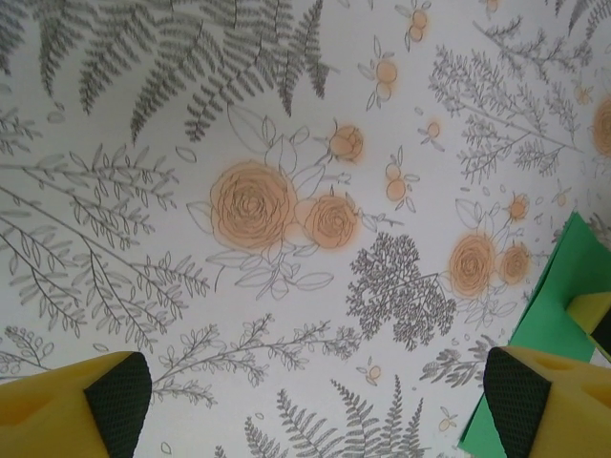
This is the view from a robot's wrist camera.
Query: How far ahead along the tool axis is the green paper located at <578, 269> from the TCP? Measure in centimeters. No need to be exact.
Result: Approx. 17 cm
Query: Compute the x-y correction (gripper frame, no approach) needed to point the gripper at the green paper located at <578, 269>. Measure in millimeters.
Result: Right by 206 mm / down by 81 mm
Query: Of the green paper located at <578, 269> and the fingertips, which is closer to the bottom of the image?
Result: The fingertips
